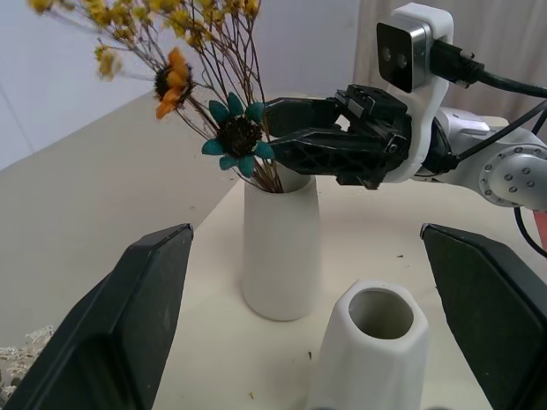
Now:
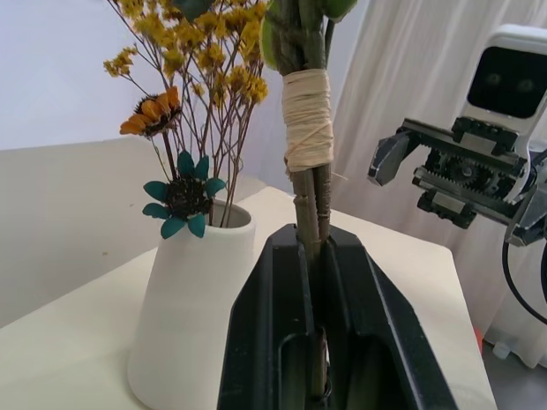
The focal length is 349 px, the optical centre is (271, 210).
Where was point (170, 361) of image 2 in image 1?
[277, 288]
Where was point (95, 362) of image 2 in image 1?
[221, 294]
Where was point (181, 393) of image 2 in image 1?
[290, 306]
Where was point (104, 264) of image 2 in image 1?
[197, 214]
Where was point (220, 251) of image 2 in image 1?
[295, 207]
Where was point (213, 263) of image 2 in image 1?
[293, 216]
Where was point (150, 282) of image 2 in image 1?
[247, 237]
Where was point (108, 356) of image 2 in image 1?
[228, 288]
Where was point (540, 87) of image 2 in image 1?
moved
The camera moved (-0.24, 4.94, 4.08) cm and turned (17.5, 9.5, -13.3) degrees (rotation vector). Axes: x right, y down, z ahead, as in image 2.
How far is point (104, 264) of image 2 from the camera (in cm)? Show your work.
Same point in image 1: (197, 214)
Lens distortion: small
With the camera's turn undone = (197, 214) rotated by (-17.5, -9.5, 13.3) degrees = (117, 300)
Disparity in y = 300 − 264 = 36 px
Pixels from centre = 300 − 210 = 90 px
Depth = (focal length × move down − pixels from centre × move ahead) ÷ disparity = (349 × 4.94 − 90 × 4.08) ÷ 36 = (1724.06 − 367.2) ÷ 36 = 1356.86 ÷ 36 = 37.7 cm
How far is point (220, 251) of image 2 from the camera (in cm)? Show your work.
Same point in image 1: (295, 207)
Lens distortion: small
With the camera's turn undone = (295, 207) rotated by (-17.5, -9.5, 13.3) degrees = (224, 315)
Disparity in y = 315 − 251 = 64 px
Pixels from centre = 315 − 210 = 105 px
Depth = (focal length × move down − pixels from centre × move ahead) ÷ disparity = (349 × 4.94 − 105 × 4.08) ÷ 64 = (1724.06 − 428.4) ÷ 64 = 1295.66 ÷ 64 = 20.2 cm
